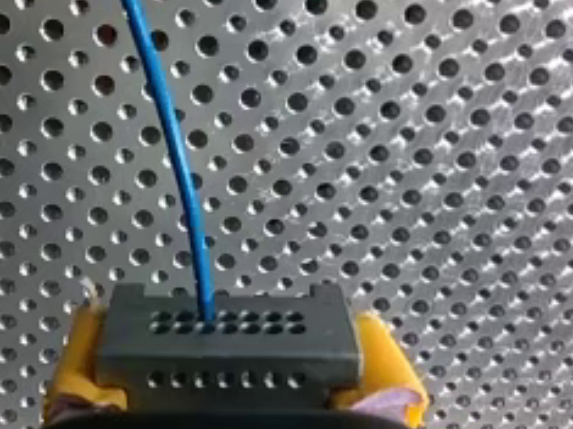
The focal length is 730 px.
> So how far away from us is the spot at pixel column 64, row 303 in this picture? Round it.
34cm
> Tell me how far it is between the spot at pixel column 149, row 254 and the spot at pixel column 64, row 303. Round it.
5cm
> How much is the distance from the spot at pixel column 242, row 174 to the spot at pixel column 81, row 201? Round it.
7cm
